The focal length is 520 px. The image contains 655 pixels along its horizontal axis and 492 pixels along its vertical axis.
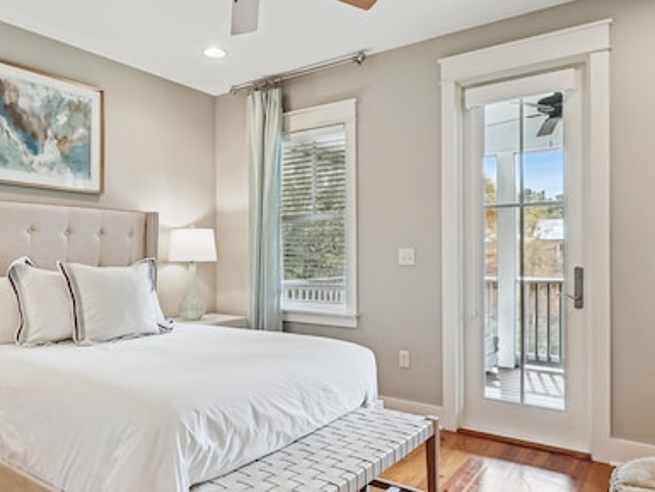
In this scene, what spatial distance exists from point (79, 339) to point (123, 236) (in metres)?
1.22

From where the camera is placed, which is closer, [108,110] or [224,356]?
[224,356]

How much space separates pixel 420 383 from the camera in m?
3.61

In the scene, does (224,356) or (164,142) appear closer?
(224,356)

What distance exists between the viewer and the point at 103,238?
11.6 feet

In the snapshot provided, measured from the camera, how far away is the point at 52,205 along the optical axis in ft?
10.7

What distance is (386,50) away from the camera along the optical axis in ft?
12.3

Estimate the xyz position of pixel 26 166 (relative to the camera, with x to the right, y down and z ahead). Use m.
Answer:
(-1.93, -0.51, 3.19)

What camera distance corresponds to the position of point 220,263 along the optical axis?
4636 mm

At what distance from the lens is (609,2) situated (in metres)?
3.02

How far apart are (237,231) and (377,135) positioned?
59.7 inches

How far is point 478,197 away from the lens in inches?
138

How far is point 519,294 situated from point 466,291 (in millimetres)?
324

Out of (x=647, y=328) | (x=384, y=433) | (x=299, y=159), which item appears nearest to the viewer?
(x=384, y=433)

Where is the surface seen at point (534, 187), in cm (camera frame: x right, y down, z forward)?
(127, -36, 332)

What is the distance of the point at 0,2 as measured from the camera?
9.38 ft

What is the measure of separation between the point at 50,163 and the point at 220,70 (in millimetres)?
1487

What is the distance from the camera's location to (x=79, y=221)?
3.37 m

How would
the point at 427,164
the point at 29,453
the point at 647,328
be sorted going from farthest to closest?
the point at 427,164 → the point at 647,328 → the point at 29,453

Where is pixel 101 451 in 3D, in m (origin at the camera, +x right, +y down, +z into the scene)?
(-0.73, 0.66, 1.60)

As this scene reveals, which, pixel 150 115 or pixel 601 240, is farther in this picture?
pixel 150 115

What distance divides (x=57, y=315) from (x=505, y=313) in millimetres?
2670

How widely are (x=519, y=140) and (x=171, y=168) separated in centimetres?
263
